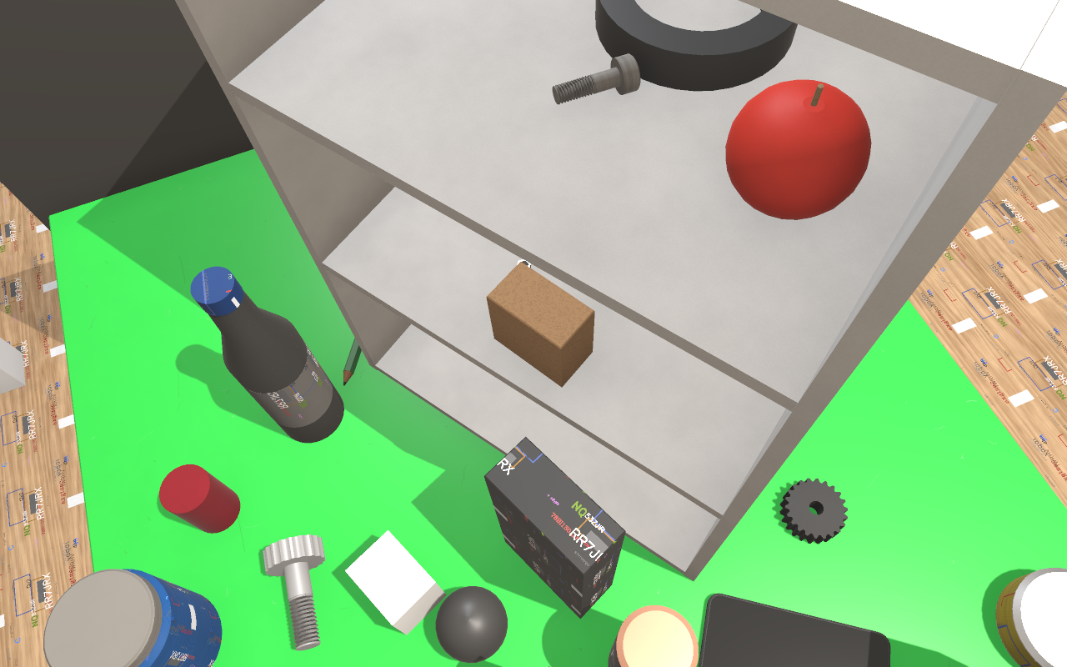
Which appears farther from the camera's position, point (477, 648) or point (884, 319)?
point (477, 648)

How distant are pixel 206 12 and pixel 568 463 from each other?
45.1 centimetres

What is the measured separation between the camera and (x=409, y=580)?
0.594 m

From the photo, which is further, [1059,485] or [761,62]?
[1059,485]

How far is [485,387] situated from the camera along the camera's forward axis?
722mm

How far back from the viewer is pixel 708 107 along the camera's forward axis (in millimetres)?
398

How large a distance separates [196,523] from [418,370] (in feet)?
0.758

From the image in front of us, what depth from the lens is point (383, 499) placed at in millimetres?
685

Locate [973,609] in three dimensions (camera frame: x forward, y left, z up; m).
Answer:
(0.621, -0.356, -0.224)

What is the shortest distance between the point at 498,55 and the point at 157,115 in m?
0.538

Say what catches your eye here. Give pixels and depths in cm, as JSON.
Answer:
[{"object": "block", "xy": [395, 583], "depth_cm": 59.3}, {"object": "box", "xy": [541, 323], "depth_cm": 47.9}]

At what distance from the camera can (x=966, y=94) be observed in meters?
0.394

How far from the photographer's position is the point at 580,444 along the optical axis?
69.1cm

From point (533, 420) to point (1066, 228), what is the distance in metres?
1.671

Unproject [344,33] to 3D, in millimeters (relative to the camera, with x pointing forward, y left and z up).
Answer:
(436, 107, 170)

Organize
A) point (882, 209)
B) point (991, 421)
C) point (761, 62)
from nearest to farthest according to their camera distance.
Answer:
1. point (882, 209)
2. point (761, 62)
3. point (991, 421)

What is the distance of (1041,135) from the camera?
191.0 cm

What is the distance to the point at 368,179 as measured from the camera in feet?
1.888
